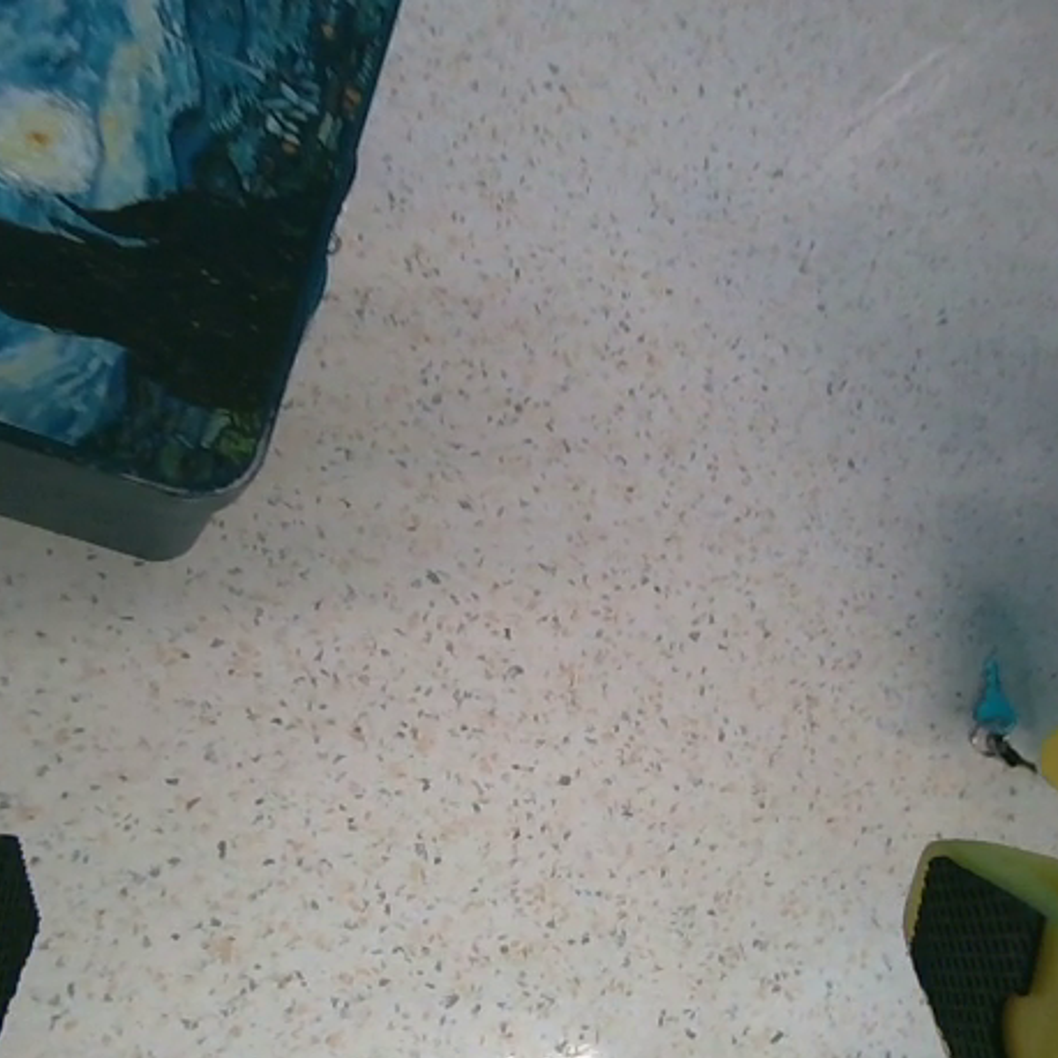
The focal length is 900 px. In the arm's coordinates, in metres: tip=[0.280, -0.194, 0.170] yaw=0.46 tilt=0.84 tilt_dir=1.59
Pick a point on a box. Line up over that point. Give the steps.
Box: pixel (12, 209)
Spot straight below the gripper: (201, 831)
Offset right in the image ~ -0.059 m
Offset up in the image ~ 0.117 m
Image right, in the arm's axes = (cos(yaw), sin(yaw)) = (cos(0.46), sin(0.46)) = (0.896, 0.444)
Image up, in the arm's axes = (-sin(yaw), cos(yaw)) = (-0.444, 0.896)
Move = offset right * image right + offset up * image up = -0.059 * (0.896, 0.444) + 0.117 * (-0.444, 0.896) = (-0.105, 0.079) m
Target = tip + move = (0.280, -0.194) + (-0.105, 0.079) = (0.175, -0.115) m
Length of the move = sqrt((-0.105)**2 + 0.079**2) = 0.131 m
Lined up before moving (within 0.02 m)? 0.131 >= 0.02, so no
